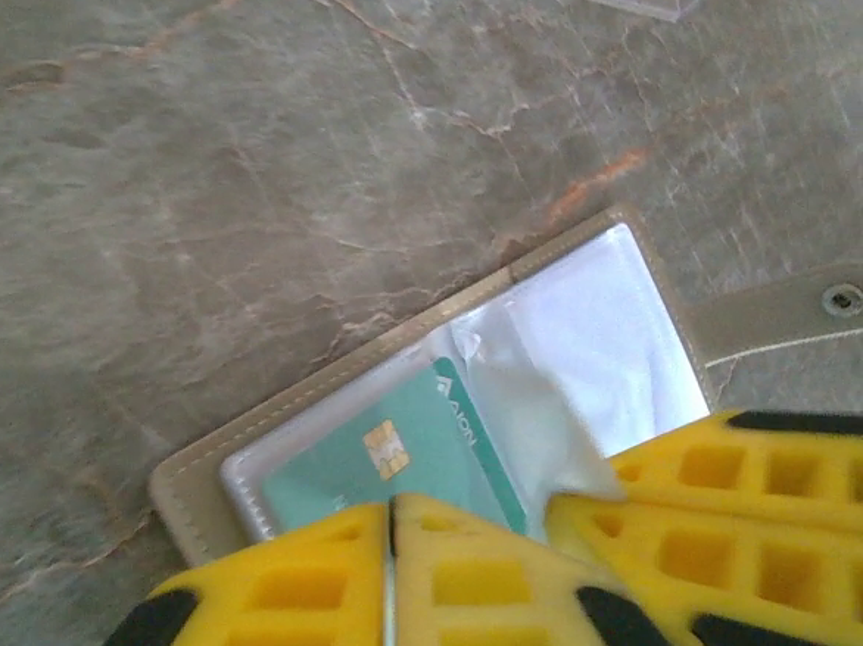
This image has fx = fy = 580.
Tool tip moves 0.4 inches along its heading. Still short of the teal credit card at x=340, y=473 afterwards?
Yes
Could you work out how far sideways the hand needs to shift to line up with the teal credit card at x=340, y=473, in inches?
From here, 0.4 inches to the left.
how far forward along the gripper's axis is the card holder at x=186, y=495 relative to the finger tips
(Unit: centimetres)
1.7 centimetres more.
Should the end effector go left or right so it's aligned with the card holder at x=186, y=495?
Left!
